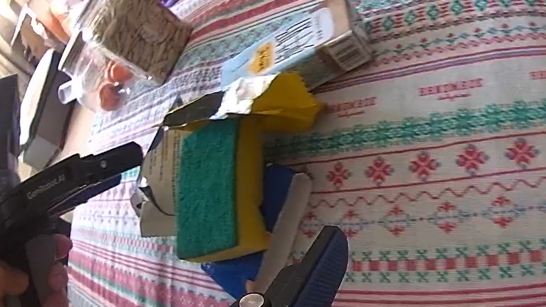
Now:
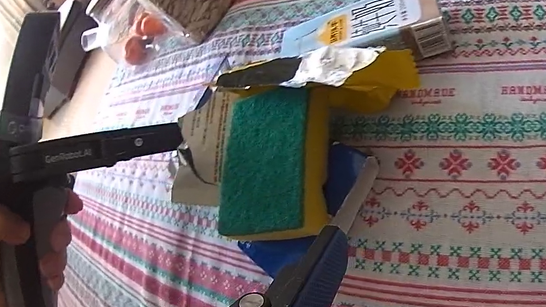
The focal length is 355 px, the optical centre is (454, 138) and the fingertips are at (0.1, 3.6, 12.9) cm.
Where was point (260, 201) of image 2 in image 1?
[205, 225]
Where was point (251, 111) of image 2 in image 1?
[195, 145]
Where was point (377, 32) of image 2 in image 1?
[297, 55]
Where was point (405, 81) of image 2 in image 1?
[302, 101]
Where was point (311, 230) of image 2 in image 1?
[253, 247]
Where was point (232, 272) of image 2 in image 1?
[204, 294]
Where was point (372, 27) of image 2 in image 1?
[292, 50]
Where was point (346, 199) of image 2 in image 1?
[280, 216]
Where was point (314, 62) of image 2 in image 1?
[232, 93]
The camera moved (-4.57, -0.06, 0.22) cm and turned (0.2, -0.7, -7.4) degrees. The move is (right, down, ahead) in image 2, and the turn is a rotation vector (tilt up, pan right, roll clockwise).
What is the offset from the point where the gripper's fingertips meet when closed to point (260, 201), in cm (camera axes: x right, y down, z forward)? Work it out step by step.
Match in image 1: (205, 225)
Lens distortion: too large to triangulate
Depth by eye ≈ 16.0 cm
Right of the camera ≈ -9.9 cm
Down from the camera ≈ 3.2 cm
Offset = (right, down, depth) - fingertips = (-9.9, 3.2, 16.0) - (0.1, 3.6, 12.9) = (-10.0, -0.4, 3.1) cm
Between the fingers? no
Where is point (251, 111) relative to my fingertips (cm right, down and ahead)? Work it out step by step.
Match in image 1: (195, 145)
Lens distortion: too large to triangulate
Depth by eye ≈ 18.6 cm
Right of the camera ≈ -12.1 cm
Down from the camera ≈ -1.6 cm
Offset = (right, down, depth) - fingertips = (-12.1, -1.6, 18.6) - (0.1, 3.6, 12.9) = (-12.2, -5.2, 5.7) cm
Between the fingers? no
